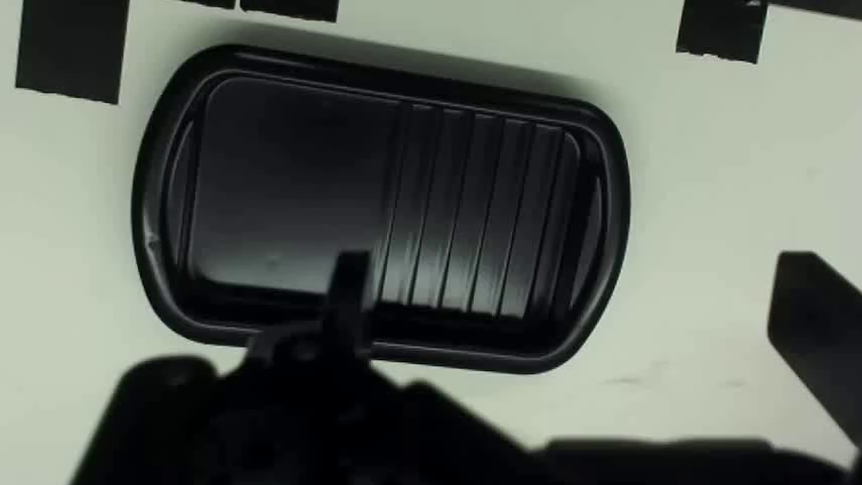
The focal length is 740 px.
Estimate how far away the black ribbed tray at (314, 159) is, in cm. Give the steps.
True size ≈ 26.1 cm
Edges: (135, 181), (622, 251)
Apparent size = sqrt((622 - 135)^2 + (251 - 181)^2) = 492 px
Distance = focal length * true size / apparent size = 740 * 26.1 / 492 = 39.3 cm
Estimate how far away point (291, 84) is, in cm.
38.2
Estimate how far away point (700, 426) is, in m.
0.47
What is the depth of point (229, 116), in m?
0.38
